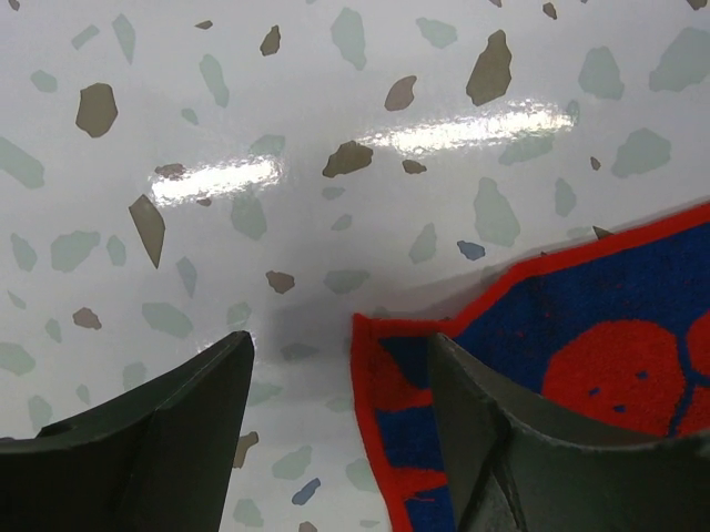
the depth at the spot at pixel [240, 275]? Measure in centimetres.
around 16.5 centimetres
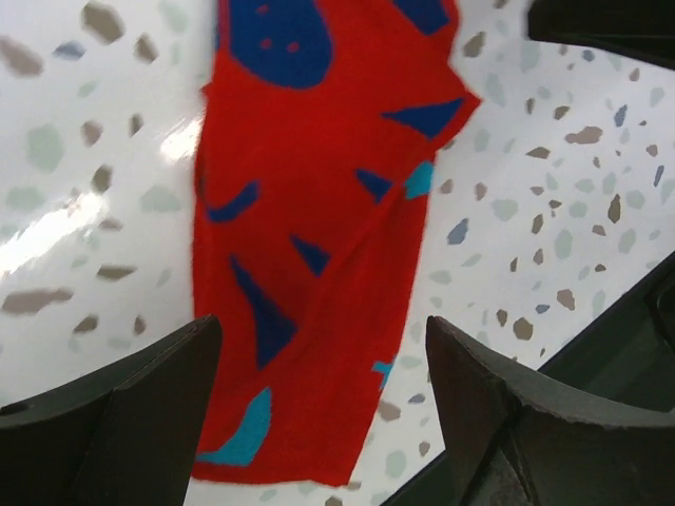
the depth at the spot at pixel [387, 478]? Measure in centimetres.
around 27.6 centimetres
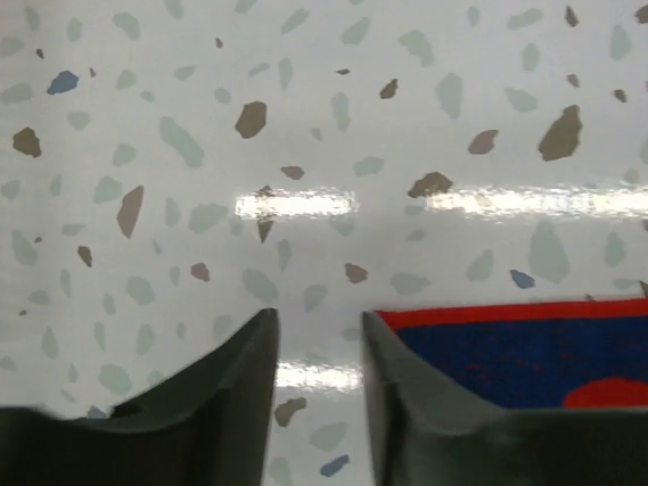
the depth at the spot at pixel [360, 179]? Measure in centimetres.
around 20.5 centimetres
